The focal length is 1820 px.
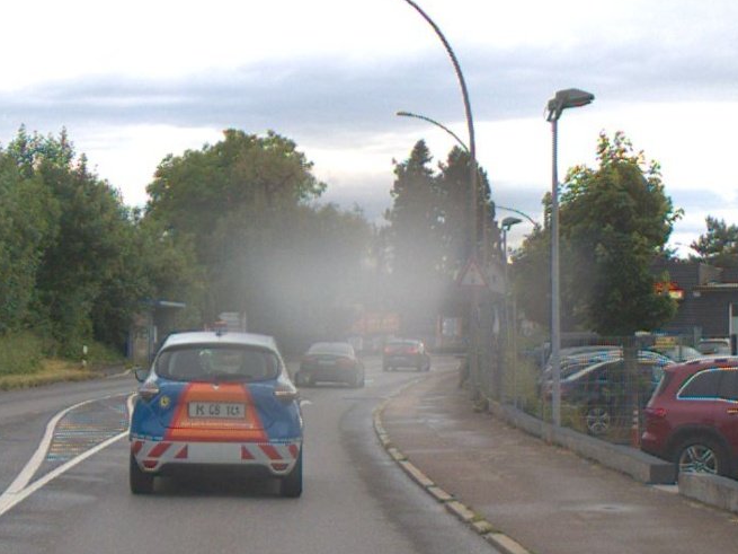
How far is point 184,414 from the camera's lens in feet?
55.2

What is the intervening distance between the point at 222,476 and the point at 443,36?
28149 mm

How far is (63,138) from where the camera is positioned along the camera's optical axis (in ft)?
248

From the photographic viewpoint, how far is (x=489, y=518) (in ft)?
49.9

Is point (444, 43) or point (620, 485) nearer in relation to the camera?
point (620, 485)

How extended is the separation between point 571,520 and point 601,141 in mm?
21769

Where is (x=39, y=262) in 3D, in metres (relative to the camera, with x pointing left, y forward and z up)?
(12.97, 70.94, 0.55)

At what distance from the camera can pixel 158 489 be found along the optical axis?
666 inches

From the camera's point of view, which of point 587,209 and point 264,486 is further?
point 587,209

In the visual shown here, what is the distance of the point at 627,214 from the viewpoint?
115 ft

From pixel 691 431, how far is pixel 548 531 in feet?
34.5

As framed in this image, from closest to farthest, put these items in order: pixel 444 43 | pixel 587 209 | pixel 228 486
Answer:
pixel 228 486, pixel 587 209, pixel 444 43

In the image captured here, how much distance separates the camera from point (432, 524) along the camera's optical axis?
1523cm

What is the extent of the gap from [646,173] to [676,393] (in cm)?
1261

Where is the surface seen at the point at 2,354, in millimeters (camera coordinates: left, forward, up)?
(11463, 56165, -2316)

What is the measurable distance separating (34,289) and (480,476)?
52.2m

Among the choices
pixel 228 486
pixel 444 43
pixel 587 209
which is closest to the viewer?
pixel 228 486

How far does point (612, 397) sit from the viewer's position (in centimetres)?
3624

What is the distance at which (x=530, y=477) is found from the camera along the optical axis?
773 inches

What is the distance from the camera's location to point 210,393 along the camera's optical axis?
1688 cm

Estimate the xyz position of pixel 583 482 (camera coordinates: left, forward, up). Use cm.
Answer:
(-217, 1878, -200)

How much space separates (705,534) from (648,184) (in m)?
22.3
